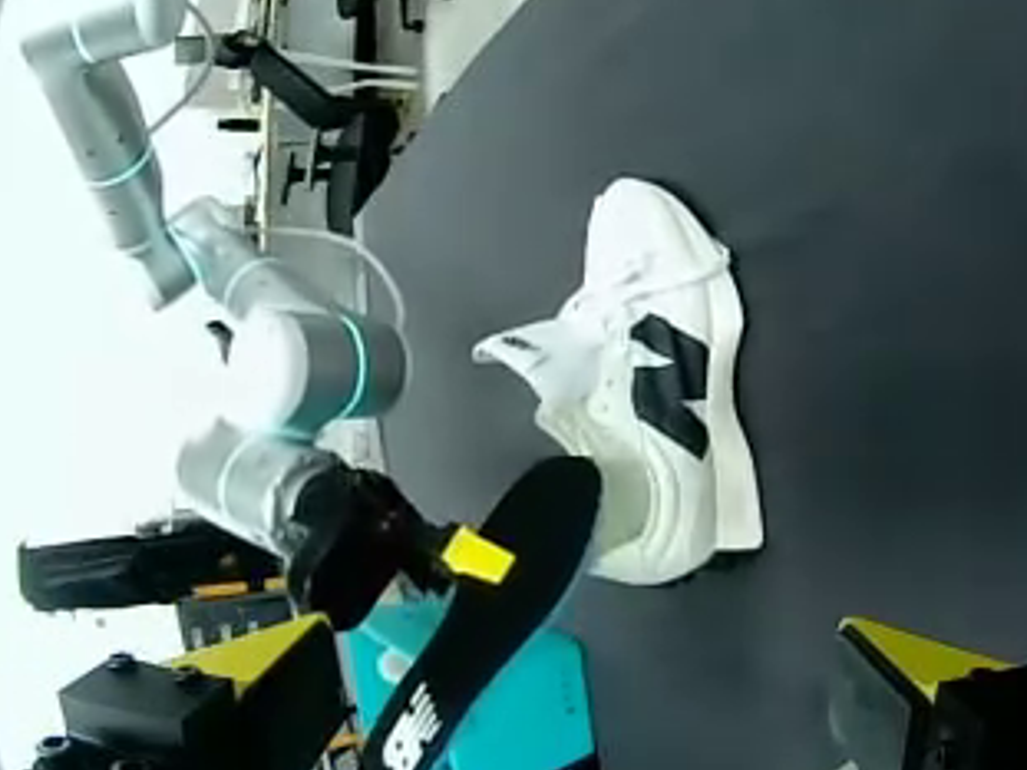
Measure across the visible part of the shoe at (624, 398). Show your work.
True size ≈ 14.6 cm
Edge pixels: (553, 437), (742, 335)
Apparent size = √((742 - 553)² + (437 - 335)²) = 215 px
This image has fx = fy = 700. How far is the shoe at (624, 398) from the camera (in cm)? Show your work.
Distance from the camera = focal length × true size / apparent size = 700 × 14.6 / 215 = 47.5 cm
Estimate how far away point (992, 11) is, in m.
0.295
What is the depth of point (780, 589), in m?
0.449
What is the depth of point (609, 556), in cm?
43.9
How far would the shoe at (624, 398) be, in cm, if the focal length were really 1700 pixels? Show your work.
Distance from the camera = focal length × true size / apparent size = 1700 × 14.6 / 215 = 115.4 cm
